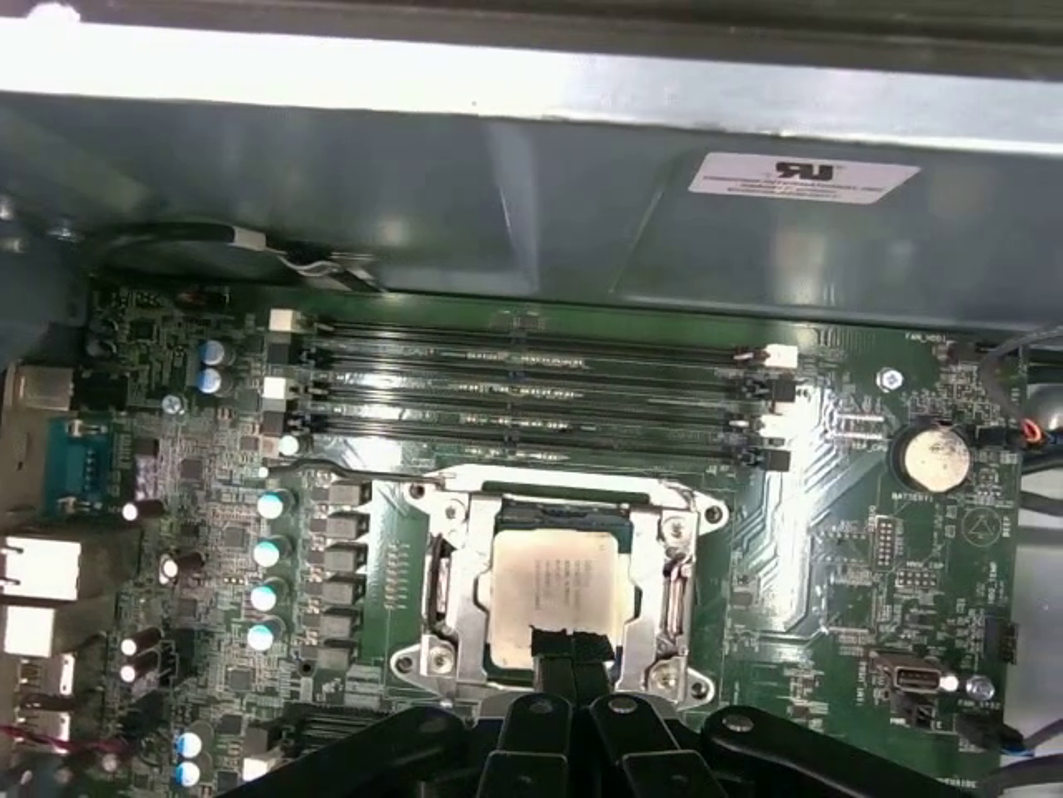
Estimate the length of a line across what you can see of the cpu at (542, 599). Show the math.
Physical span ~ 4.2 cm
Opposite edges: (490, 599), (625, 599)
Span in pixels = 625 - 490 = 135 px
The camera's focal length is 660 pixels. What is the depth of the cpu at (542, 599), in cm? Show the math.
Distance = focal length * physical span / span in pixels = 660 * 4.2 / 135 = 20.5 cm
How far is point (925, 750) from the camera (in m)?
0.207
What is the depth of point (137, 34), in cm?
6.3
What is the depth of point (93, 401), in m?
0.201
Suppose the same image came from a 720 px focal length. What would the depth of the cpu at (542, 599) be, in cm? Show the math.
Distance = focal length * physical span / span in pixels = 720 * 4.2 / 135 = 22.4 cm
